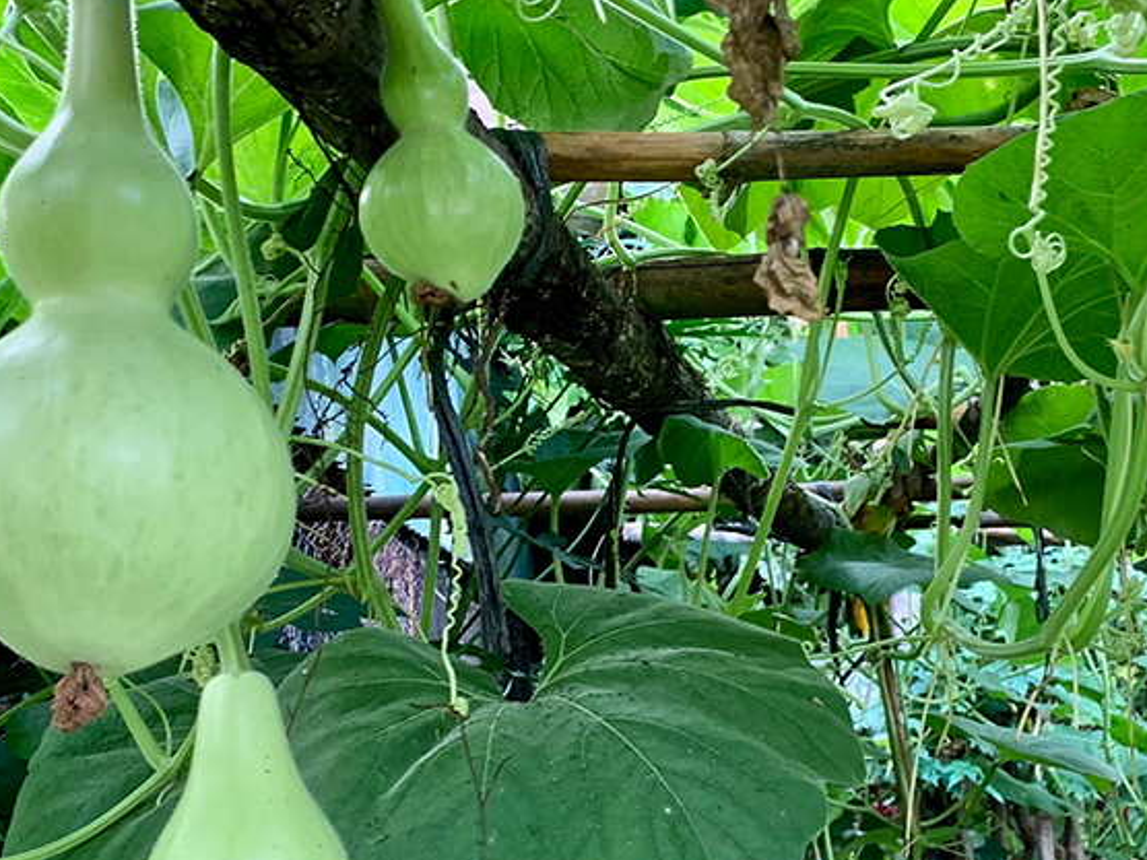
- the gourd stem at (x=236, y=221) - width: 10 mm
